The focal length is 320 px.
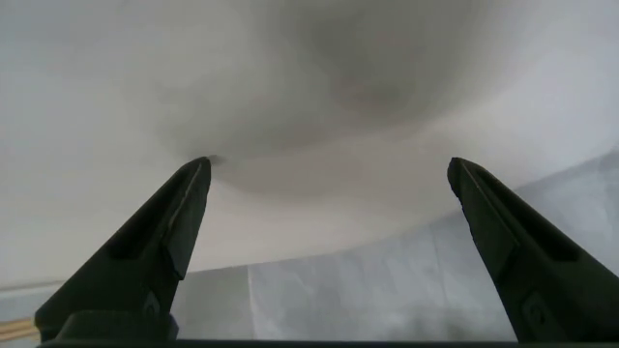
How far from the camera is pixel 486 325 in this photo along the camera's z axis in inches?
21.72

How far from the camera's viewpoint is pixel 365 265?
72.2 cm

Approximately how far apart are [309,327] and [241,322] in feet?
0.627

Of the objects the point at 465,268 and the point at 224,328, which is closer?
the point at 465,268

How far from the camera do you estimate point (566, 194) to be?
50.1 cm

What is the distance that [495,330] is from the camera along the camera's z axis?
543 millimetres

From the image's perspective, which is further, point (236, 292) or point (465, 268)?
point (236, 292)

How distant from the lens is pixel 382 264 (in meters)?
0.694

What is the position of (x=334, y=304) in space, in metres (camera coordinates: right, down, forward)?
(0.062, 0.316, 0.762)

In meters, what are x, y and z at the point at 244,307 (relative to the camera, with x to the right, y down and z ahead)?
(-0.178, 0.372, 0.870)

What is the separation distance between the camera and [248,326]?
0.868m

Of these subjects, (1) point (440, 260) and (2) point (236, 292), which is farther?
(2) point (236, 292)

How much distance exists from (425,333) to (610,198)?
38.6 centimetres

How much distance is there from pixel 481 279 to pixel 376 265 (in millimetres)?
210

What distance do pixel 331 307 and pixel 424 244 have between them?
0.940 feet

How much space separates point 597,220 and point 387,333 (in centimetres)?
42.7

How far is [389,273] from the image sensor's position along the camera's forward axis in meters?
0.682

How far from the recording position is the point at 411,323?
2.093 feet

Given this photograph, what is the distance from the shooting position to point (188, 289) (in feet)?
2.509

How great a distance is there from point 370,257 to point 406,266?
0.281 ft

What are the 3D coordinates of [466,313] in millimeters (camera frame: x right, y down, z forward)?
(290, 257, 574)
